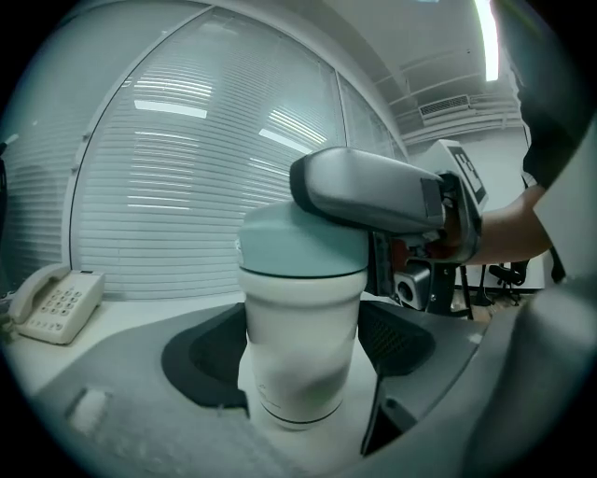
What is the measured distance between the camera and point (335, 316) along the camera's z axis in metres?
0.061

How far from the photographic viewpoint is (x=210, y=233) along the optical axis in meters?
0.368

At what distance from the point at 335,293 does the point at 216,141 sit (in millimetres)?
521

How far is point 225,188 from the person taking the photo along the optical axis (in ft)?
1.275

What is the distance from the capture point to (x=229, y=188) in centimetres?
39.6

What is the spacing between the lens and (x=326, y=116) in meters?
0.662

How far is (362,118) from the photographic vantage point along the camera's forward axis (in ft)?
3.168

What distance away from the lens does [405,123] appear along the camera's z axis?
1970 millimetres

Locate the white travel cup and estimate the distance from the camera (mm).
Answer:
(303, 300), 55 mm

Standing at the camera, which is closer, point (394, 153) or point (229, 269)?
point (229, 269)

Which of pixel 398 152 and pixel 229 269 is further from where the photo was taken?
pixel 398 152

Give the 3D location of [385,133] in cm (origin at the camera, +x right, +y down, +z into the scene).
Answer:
(110.7, -133.3, 139.5)

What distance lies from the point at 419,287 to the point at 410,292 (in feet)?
0.035

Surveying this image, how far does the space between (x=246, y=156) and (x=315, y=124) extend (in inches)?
17.45

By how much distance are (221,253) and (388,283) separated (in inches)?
16.45

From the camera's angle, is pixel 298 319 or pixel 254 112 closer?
pixel 298 319

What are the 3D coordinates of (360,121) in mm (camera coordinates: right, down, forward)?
(514, -967, 933)

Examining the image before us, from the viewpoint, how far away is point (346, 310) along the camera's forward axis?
2.54 inches
